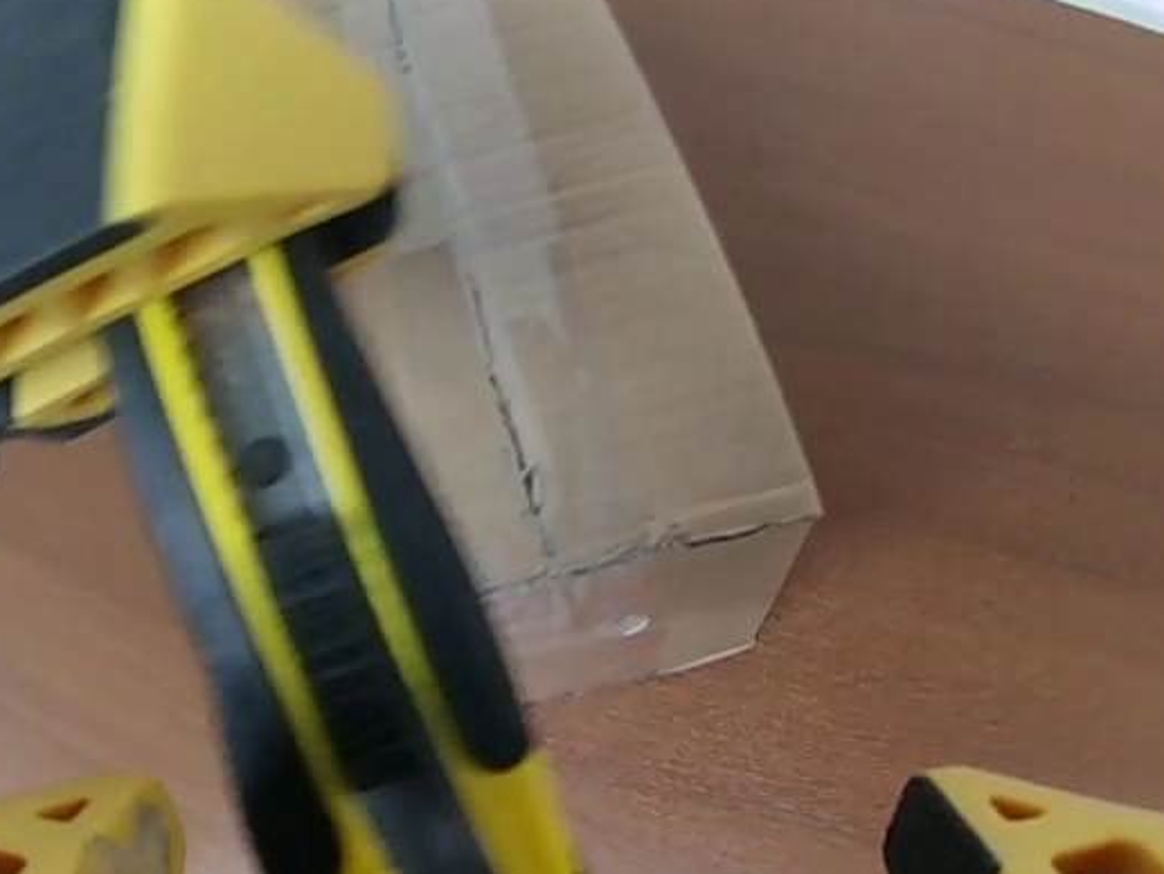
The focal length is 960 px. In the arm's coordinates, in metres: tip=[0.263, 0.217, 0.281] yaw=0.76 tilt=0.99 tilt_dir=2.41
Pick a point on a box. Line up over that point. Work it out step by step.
Box: at (554, 327)
Spot straight below the gripper: (579, 813)
Error right in the picture ≈ -0.014 m
Error up in the picture ≈ 0.118 m
Picture right, in the arm's axes = (cos(yaw), sin(yaw)) = (cos(0.76), sin(0.76)) = (0.725, 0.689)
Picture up, in the arm's axes = (-sin(yaw), cos(yaw)) = (-0.689, 0.725)
Move = error right × picture right + error up × picture up = -0.014 × (0.725, 0.689) + 0.118 × (-0.689, 0.725) = (-0.091, 0.076) m
New position = tip + move = (0.263, 0.217) + (-0.091, 0.076) = (0.172, 0.293) m
Distance to move = √((-0.091)² + 0.076²) = 0.119 m
Lined up before moving (within 0.02 m)? 0.119 ≥ 0.02, so no
